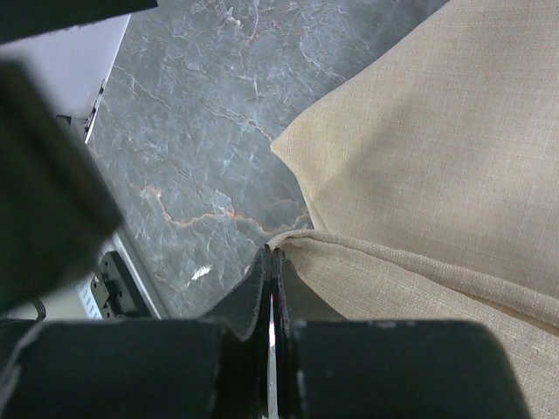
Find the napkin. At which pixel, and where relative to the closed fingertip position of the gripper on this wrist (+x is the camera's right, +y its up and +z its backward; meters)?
(419, 175), offset (0.074, 0.039, -0.024)

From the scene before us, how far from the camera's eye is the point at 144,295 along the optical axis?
33.9 cm

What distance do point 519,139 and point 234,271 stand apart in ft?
0.642

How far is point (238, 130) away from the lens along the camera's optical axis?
251mm

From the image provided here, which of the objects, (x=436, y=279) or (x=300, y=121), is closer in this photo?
(x=436, y=279)

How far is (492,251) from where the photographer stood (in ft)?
0.516

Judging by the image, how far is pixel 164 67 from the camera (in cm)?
30.2

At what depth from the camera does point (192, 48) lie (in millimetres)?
277

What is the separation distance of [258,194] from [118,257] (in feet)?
0.679

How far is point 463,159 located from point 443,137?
0.047 ft

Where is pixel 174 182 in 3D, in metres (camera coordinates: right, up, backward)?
(-0.092, 0.025, -0.302)

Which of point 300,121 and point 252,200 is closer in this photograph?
point 300,121

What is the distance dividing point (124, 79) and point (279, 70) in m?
0.200

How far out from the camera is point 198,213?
0.933 feet

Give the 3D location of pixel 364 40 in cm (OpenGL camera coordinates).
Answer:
(4.8, 9.5, -18.9)

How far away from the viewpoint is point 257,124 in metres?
0.240

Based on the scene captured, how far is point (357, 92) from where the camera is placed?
177 millimetres
